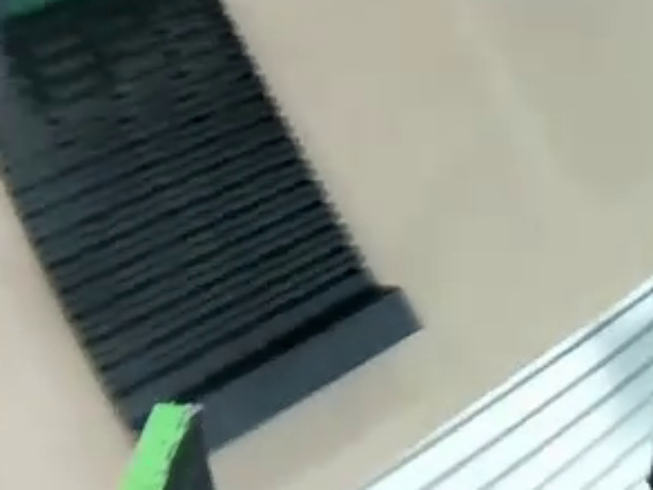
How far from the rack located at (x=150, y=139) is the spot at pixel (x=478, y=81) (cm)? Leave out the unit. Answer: 26.2
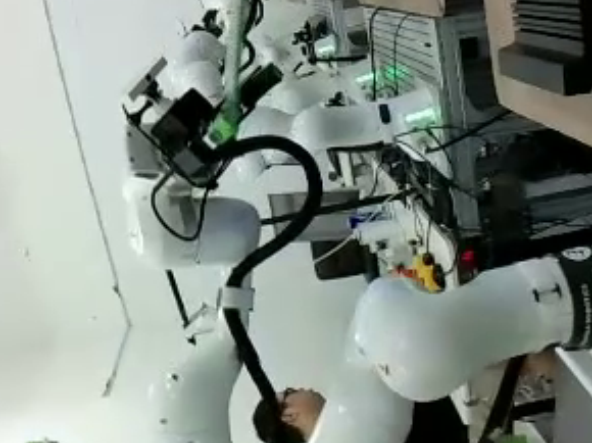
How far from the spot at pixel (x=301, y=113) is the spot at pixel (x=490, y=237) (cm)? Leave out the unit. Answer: 76.8
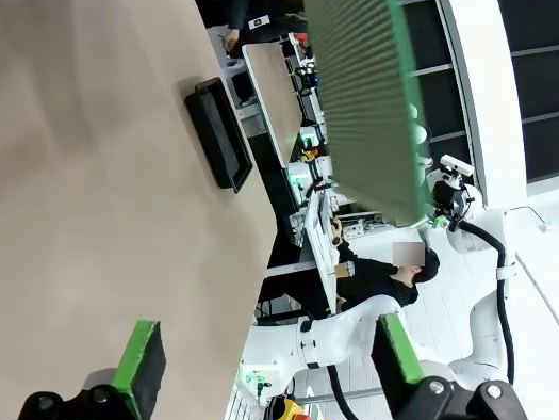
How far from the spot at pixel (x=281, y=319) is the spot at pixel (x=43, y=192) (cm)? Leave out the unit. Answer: 275.0
